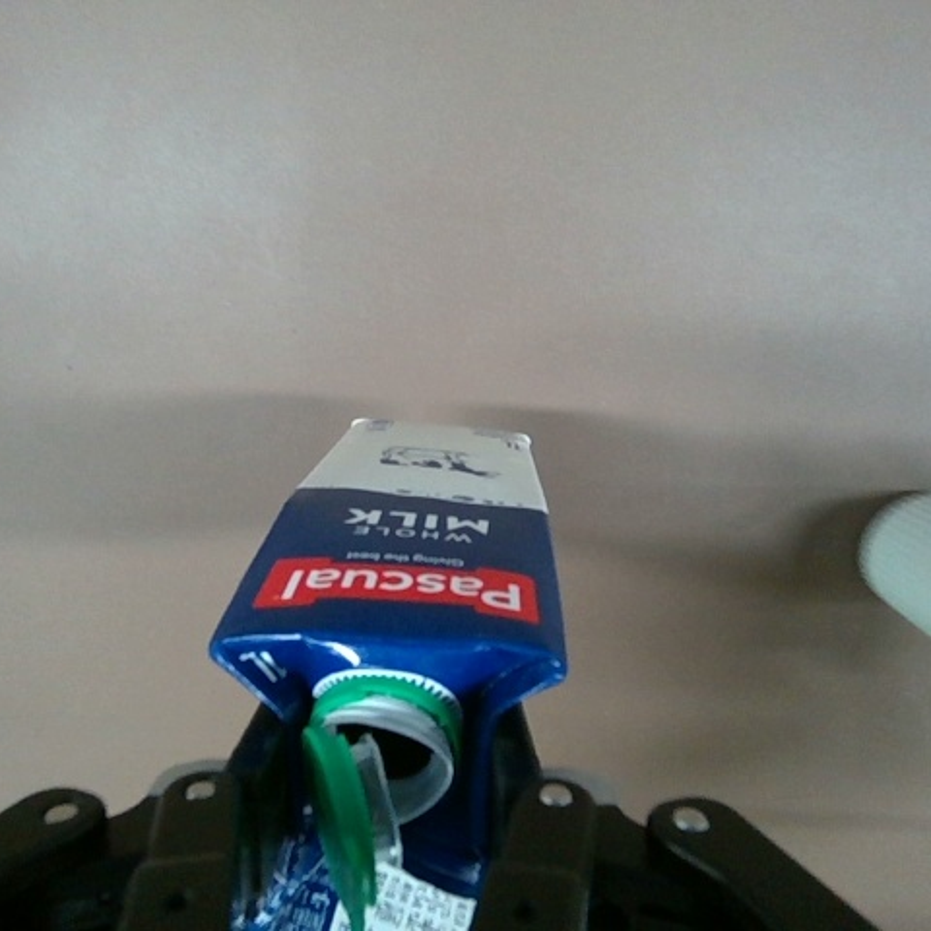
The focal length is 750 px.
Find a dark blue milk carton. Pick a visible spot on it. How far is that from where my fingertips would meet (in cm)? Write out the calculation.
Where the fingertips would meet: pixel (393, 758), depth ≈ 16.4 cm
Dark blue milk carton: pixel (392, 609), depth ≈ 14.9 cm
Forward = object depth − fingertip depth = 14.9 − 16.4 = -1.5 cm
Right of the fingertips ≈ 0.1 cm
Down from the fingertips ≈ -3.5 cm
Distance = √(forward² + right² + down²) = √((-1.5)² + 0.1² + (-3.5)²) = 3.8 cm
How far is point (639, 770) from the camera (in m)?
0.518
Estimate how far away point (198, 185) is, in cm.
41.9
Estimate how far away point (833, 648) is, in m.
0.491
